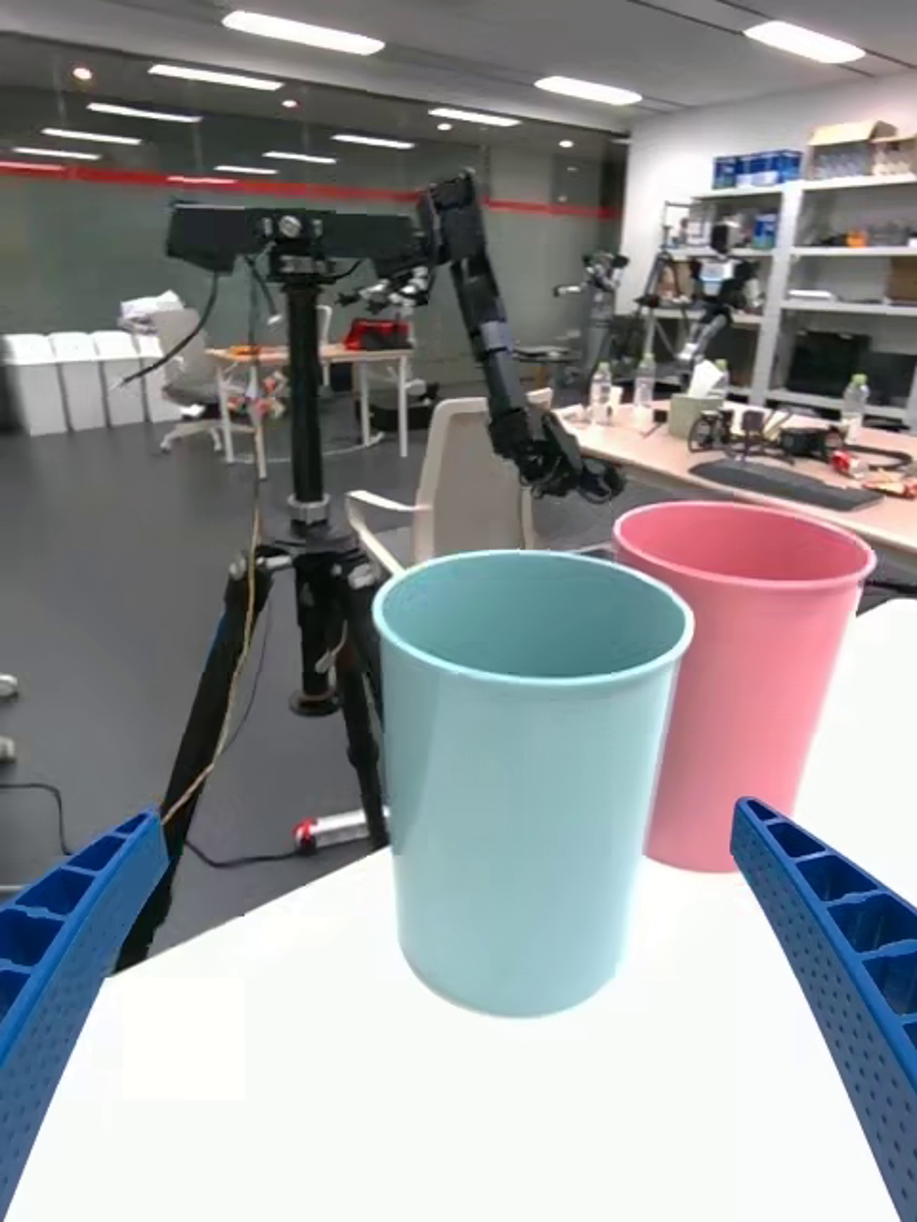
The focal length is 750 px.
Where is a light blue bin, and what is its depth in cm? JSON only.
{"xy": [524, 736], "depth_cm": 33.0}
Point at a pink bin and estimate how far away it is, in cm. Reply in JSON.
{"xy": [772, 613], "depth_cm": 42.8}
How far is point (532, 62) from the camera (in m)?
5.955
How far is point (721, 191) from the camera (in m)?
6.842
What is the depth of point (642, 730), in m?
0.349
